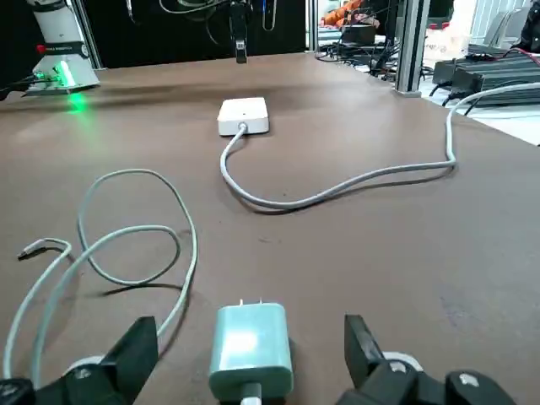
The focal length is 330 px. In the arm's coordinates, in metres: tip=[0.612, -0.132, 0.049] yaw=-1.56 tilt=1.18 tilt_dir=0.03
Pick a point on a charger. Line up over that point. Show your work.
Charger: at (252, 351)
Going straight down, the gripper lands at: (257, 349)
Offset right in the picture ≈ -0.002 m
Offset up in the picture ≈ -0.001 m
Picture right, in the arm's axes = (cos(yaw), sin(yaw)) = (cos(-1.56), sin(-1.56)) = (0.011, -1.000)
Picture up, in the arm's axes = (-sin(yaw), cos(yaw)) = (1.000, 0.011)
Move = offset right × picture right + offset up × picture up = -0.002 × (0.011, -1.000) + (-0.001) × (1.000, 0.011) = (-0.001, 0.002) m
Goal = tip + move = (0.612, -0.132) + (-0.001, 0.002) = (0.611, -0.130) m
Distance to move = √((-0.001)² + 0.002²) = 0.002 m
Lined up before moving (within 0.02 m)? 0.002 < 0.02, so yes
